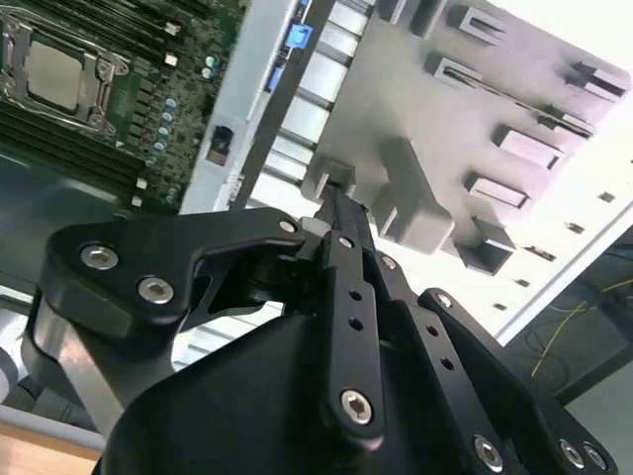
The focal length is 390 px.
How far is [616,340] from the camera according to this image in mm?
1560

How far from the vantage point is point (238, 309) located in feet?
0.370

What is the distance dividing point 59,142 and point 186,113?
0.123 meters

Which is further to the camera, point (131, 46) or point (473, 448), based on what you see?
point (131, 46)

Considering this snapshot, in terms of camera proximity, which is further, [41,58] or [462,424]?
[41,58]

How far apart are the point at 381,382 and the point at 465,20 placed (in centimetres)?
28.9

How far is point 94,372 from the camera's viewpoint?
69mm

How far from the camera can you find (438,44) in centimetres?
30.5

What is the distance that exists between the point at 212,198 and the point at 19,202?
0.735ft

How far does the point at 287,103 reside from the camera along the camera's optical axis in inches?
12.82

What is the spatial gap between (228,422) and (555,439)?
6.8cm

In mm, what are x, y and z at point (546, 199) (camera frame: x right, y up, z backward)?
(226, 34, -380)

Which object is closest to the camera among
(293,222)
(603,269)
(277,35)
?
(293,222)

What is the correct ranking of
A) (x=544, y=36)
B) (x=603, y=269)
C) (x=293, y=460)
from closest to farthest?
(x=293, y=460), (x=544, y=36), (x=603, y=269)

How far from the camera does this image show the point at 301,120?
0.348m

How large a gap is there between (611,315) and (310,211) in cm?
147.8

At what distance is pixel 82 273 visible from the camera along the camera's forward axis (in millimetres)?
70

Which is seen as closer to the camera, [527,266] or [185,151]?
[185,151]

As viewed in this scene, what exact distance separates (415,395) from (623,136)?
0.386 meters

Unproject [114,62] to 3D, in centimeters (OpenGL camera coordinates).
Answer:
(-16.1, 13.8, -31.1)

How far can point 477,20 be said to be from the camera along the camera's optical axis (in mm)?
282

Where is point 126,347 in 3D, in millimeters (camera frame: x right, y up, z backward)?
(-35, -21, -72)

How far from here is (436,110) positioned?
1.088 feet
